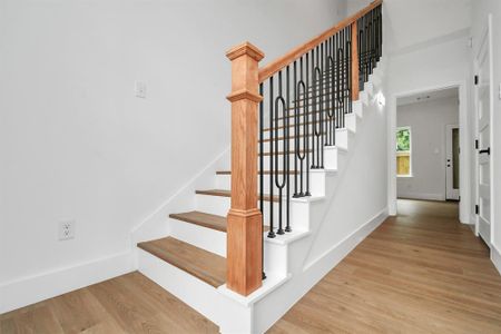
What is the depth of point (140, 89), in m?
1.811
